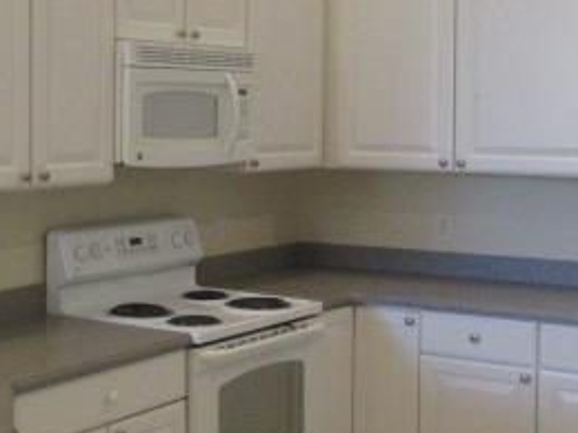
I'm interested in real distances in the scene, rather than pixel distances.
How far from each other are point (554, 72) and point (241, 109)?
3.62 feet

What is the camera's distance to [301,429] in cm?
393

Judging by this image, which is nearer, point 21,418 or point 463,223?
point 21,418

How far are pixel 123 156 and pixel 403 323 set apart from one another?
124 centimetres

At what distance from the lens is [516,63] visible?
4155 millimetres

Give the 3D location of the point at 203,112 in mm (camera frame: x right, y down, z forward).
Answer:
(-288, -352, 3874)

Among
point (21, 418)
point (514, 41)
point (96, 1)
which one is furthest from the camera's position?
point (514, 41)

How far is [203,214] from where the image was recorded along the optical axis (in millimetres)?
4501

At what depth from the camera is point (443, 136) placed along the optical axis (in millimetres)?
4330

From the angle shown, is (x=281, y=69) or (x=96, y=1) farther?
(x=281, y=69)

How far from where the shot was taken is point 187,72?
376cm

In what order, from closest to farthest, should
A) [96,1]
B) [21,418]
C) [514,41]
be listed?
1. [21,418]
2. [96,1]
3. [514,41]

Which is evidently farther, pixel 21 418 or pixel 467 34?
pixel 467 34

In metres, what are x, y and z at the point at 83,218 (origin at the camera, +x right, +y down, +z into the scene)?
(-0.70, 0.01, 3.91)

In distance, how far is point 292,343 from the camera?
383 cm

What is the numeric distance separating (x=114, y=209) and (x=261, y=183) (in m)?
0.95

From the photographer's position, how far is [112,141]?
3.53m

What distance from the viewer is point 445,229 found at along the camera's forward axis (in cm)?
468

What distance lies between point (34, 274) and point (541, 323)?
168 cm

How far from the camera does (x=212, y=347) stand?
348 cm

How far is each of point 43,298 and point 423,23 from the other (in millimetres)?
1739

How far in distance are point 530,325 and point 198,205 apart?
133 cm

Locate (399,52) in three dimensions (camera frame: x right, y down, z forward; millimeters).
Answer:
(416, -625, 4403)
